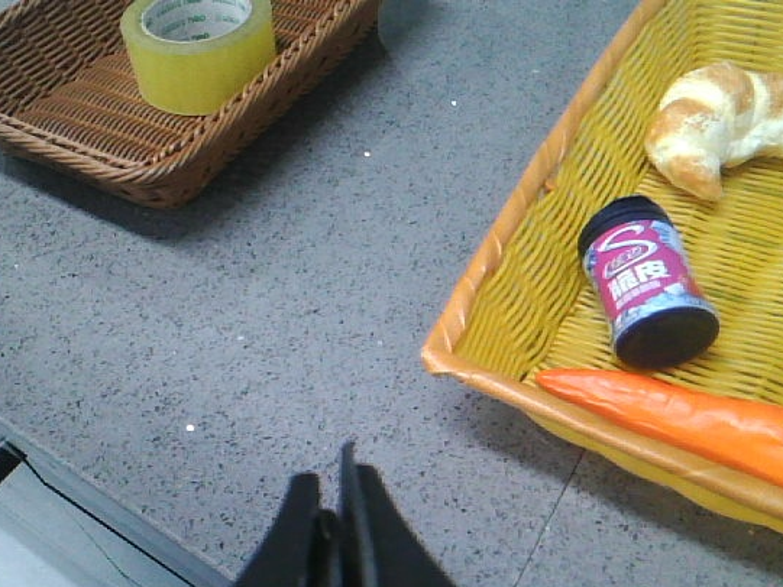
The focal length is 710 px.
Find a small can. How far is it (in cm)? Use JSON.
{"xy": [663, 321], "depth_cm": 32.9}
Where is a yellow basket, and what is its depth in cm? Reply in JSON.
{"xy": [521, 317], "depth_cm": 35.8}
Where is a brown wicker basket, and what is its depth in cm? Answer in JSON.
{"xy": [39, 78], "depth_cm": 56.5}
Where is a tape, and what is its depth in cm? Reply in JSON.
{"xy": [197, 51], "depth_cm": 48.9}
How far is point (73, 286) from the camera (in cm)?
44.9
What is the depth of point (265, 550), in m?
0.088
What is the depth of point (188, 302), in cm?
43.1
